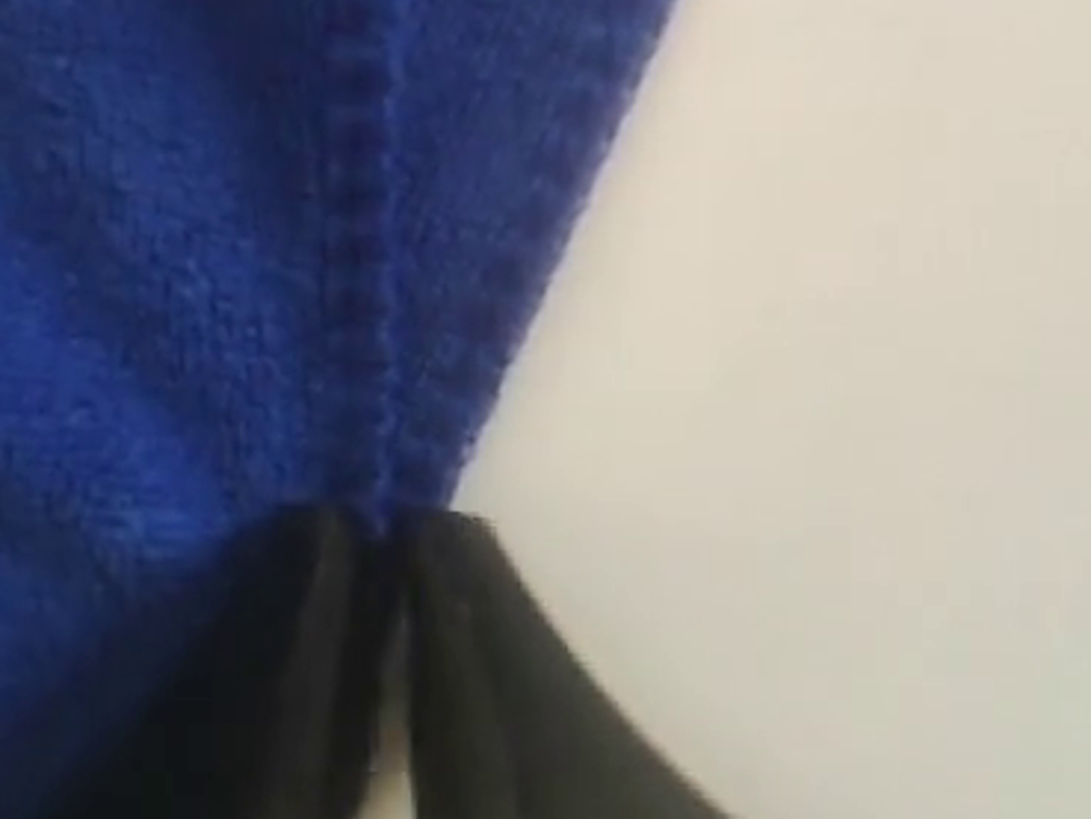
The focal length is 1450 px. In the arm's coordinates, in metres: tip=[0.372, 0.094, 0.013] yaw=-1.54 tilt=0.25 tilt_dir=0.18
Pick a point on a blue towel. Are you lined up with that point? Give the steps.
Blue towel: at (39, 48)
Going straight down, the gripper lands at: (368, 621)
Gap right in the image ≈ -0.027 m
Gap up in the image ≈ 0.047 m
Image right, in the arm's axes = (cos(yaw), sin(yaw)) = (cos(-1.54), sin(-1.54)) = (0.031, -1.000)
Image up, in the arm's axes = (-sin(yaw), cos(yaw)) = (1.000, 0.031)
Move = gap right · image right + gap up · image up = -0.027 · (0.031, -1.000) + 0.047 · (1.000, 0.031) = (0.046, 0.028) m
Target = tip + move = (0.372, 0.094) + (0.046, 0.028) = (0.418, 0.122) m
Length of the move = √(0.046² + 0.028²) = 0.054 m
Lined up (within 0.02 m)? 0.054 ≥ 0.02, so no
